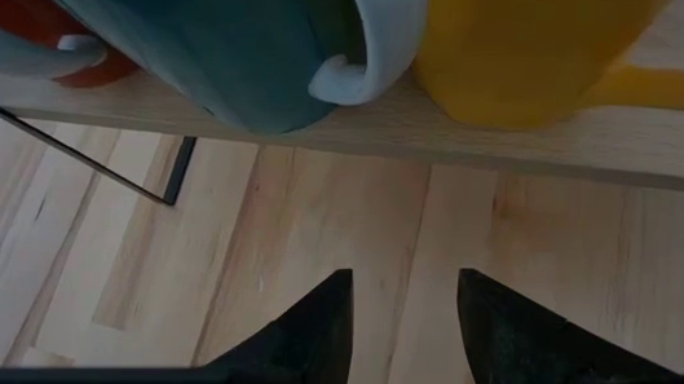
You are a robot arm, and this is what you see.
**Using pixel coordinates with the origin at the top-left corner, does the orange mug at pixel (x=538, y=45) have a smaller x value than the blue mug at pixel (x=242, y=45)?**
no

**If the blue mug at pixel (x=242, y=45) slid into the orange mug at pixel (x=538, y=45), which way would the orange mug at pixel (x=538, y=45) get knocked from the camera's view, right or left?**
right

